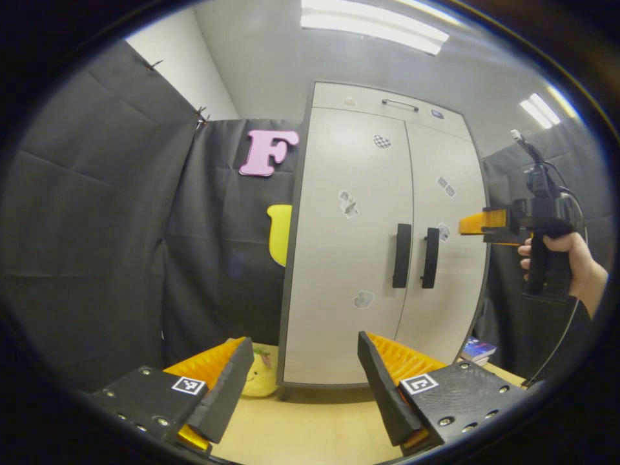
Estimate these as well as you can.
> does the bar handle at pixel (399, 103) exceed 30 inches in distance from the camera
nope
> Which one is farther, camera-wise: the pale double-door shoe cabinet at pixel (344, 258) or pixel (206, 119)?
Pixel (206, 119) is the more distant one.
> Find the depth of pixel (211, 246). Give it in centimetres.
Its depth is about 84.3 centimetres.
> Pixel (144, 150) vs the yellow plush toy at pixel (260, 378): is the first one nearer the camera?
nope
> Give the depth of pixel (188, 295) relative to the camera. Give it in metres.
Around 0.785 metres.
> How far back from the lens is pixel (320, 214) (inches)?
It's 16.9 inches away.
